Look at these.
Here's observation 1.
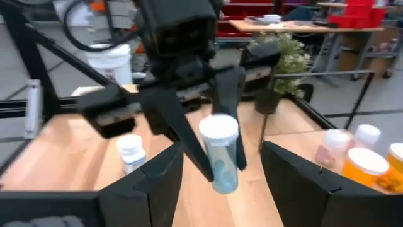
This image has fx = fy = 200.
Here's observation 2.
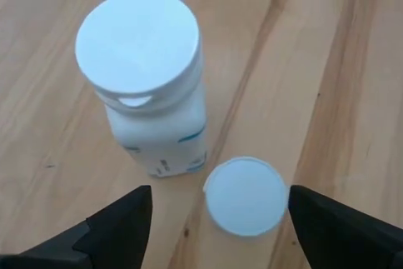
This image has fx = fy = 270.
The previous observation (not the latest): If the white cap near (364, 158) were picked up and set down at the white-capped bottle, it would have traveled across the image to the left.
